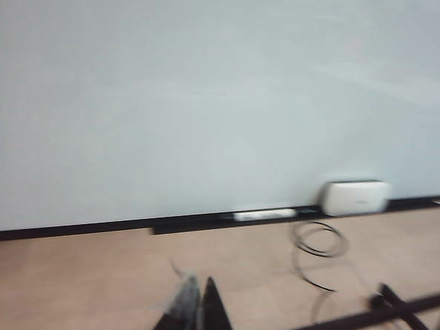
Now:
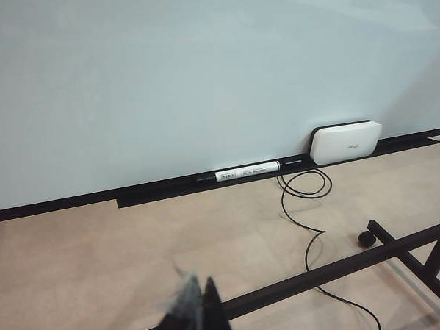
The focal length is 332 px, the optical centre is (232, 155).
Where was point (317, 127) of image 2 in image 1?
[330, 181]
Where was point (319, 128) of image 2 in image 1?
[331, 183]
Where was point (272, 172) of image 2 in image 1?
[287, 218]
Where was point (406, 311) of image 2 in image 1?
out of view
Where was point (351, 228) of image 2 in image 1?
[362, 290]
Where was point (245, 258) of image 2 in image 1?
[253, 310]
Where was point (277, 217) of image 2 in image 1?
[288, 272]
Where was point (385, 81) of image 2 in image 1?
[393, 146]
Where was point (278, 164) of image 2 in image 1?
[292, 211]
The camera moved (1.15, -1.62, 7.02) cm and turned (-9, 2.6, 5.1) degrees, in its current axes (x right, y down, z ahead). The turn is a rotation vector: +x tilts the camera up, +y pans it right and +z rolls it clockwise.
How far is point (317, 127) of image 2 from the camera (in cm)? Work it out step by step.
Same point in image 1: (330, 181)
Lens distortion: small
With the camera's turn undone = (330, 181) rotated by (9, -2.6, -5.1) degrees = (314, 121)
Disparity in y = 121 - 127 = -6 px, too small to triangulate
Depth ≈ 53.5 cm
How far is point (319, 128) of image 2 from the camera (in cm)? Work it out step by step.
Same point in image 1: (331, 183)
Lens distortion: small
With the camera's turn undone = (331, 183) rotated by (9, -2.6, -5.1) degrees = (315, 123)
Disparity in y = 123 - 128 = -5 px, too small to triangulate
Depth ≈ 53.4 cm
